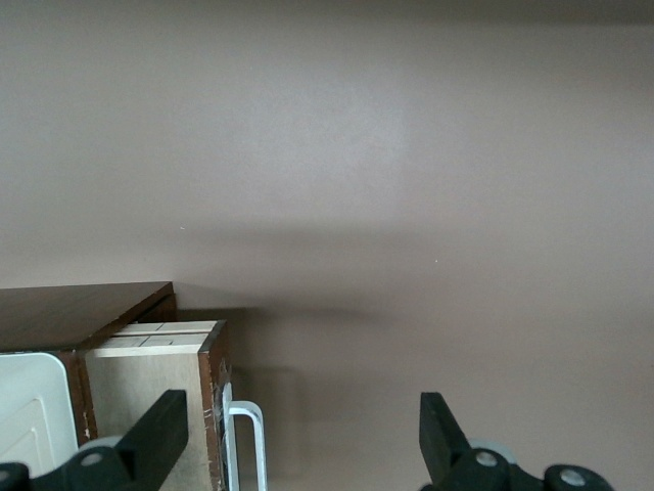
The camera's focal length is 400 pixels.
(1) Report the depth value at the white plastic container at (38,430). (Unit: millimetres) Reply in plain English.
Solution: Roughly 289 mm from the viewpoint.
